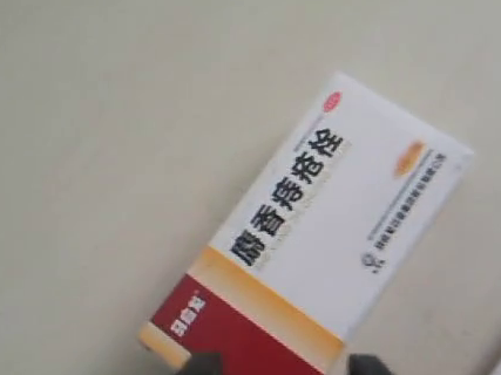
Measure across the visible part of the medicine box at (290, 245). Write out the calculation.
Physical size: about 5.3 cm
Edges: (236, 209), (373, 302)
Size in pixels = sqrt((373 - 236)^2 + (302 - 209)^2) = 166 px
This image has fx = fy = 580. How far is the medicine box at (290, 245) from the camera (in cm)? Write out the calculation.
Depth = focal length * physical size / size in pixels = 580 * 5.3 / 166 = 18.5 cm
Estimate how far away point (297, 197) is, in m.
0.187
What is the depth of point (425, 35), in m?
0.244
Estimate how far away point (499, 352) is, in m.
0.210
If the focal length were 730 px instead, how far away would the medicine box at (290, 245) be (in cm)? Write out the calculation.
Depth = focal length * physical size / size in pixels = 730 * 5.3 / 166 = 23.3 cm
